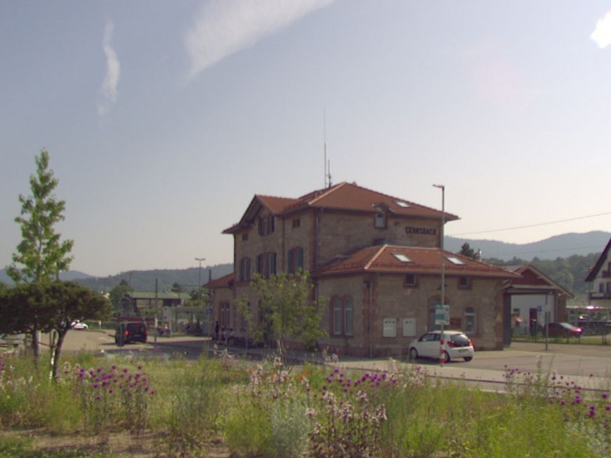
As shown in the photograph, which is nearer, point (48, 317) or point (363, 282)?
point (48, 317)

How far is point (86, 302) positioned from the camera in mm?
15271

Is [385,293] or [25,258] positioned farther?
[385,293]

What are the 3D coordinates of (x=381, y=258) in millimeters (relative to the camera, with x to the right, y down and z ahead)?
(4176, 1603, 38887)

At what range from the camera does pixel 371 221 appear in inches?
1758

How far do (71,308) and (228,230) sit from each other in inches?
1607

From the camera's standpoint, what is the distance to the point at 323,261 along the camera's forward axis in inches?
1690

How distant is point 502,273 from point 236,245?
21.7m

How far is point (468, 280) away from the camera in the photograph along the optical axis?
132 ft

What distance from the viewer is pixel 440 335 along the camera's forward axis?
31.5 metres

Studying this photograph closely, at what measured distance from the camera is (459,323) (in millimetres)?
39534

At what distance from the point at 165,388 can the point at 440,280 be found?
26.6m

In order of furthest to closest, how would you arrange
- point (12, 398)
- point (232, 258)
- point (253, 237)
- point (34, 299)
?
1. point (232, 258)
2. point (253, 237)
3. point (34, 299)
4. point (12, 398)

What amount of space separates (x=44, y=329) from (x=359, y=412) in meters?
8.83

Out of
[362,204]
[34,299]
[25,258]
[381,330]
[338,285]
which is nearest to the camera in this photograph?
[34,299]

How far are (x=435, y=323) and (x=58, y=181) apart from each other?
57.6 ft

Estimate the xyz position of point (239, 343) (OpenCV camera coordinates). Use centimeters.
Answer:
(-451, 771, 4808)

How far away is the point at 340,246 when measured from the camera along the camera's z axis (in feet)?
143

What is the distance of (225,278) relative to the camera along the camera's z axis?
195 ft

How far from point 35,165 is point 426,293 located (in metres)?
23.0

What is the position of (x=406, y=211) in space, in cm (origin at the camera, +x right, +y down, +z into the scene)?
(649, -101, 4563)

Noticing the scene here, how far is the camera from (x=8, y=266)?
2170cm

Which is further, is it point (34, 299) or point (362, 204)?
point (362, 204)
